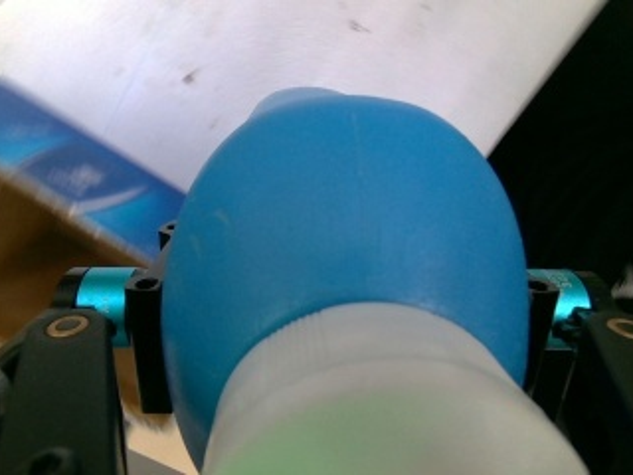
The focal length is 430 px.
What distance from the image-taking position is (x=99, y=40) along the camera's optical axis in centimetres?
33.8

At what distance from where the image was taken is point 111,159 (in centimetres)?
33.4

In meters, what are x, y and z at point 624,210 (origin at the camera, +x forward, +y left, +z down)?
(0.463, -0.314, -0.027)

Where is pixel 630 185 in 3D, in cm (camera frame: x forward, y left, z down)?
(46.2, -31.9, -5.3)

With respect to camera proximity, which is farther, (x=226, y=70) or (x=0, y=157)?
(x=226, y=70)

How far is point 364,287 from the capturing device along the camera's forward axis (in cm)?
7.5

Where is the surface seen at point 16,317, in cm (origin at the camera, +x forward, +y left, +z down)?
(25.8, 19.1, 5.1)

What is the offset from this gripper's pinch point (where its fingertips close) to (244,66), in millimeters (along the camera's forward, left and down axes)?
(243, 62, -151)

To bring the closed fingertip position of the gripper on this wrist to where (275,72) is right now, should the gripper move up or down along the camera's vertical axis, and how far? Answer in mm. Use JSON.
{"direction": "up", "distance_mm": 147}

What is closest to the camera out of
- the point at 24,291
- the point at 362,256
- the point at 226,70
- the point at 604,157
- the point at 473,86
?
the point at 362,256

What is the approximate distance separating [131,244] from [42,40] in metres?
0.23

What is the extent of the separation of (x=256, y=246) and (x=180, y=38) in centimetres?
33.0

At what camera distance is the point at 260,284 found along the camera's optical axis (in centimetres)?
7.6

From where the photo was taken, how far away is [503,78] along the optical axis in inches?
15.18

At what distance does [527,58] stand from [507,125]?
57mm

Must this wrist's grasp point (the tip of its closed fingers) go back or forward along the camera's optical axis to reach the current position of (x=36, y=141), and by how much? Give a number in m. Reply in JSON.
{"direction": "forward", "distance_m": 0.155}

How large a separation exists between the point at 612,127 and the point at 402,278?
0.50 metres

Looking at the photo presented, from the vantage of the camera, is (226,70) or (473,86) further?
(473,86)

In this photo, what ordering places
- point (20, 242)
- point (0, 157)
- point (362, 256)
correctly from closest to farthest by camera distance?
point (362, 256)
point (0, 157)
point (20, 242)

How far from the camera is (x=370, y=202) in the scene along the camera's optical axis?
8.0 centimetres

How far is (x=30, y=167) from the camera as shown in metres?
0.23

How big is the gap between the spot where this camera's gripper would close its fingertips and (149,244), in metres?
0.16

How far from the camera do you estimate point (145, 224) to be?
0.26 m

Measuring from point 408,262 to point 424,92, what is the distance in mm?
339

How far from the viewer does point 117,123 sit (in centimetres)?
35.8

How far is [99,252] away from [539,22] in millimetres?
435

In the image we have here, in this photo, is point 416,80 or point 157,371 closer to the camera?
point 157,371
